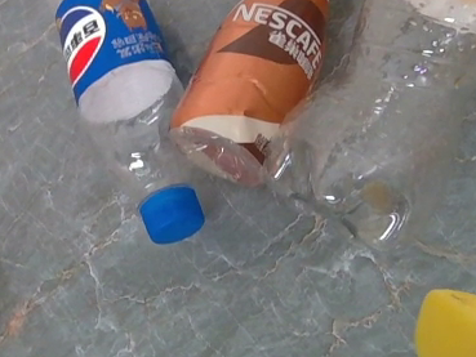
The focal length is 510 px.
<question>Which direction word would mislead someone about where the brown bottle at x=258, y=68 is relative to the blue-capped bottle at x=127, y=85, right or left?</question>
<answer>left</answer>
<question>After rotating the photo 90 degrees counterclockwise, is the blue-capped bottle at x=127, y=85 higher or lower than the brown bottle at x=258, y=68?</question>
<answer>lower</answer>
